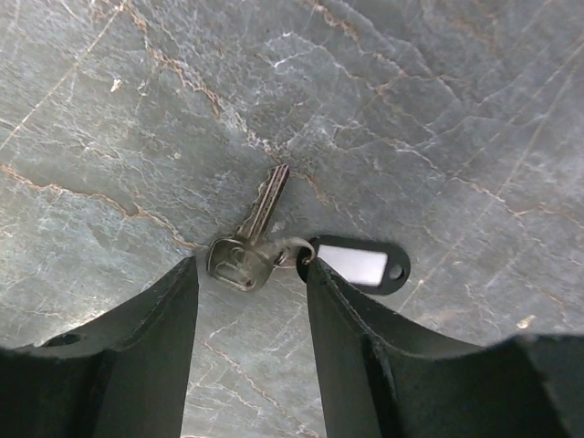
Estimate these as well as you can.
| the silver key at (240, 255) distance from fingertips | 6 millimetres. |
